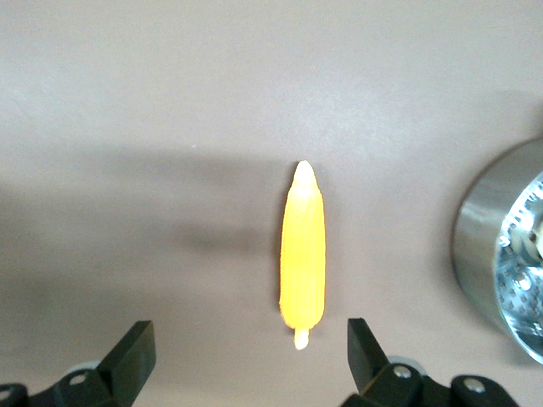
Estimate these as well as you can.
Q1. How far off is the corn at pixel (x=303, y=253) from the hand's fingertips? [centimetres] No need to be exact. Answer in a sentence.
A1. Right now, the corn at pixel (x=303, y=253) is 17 centimeters from the gripper tips.

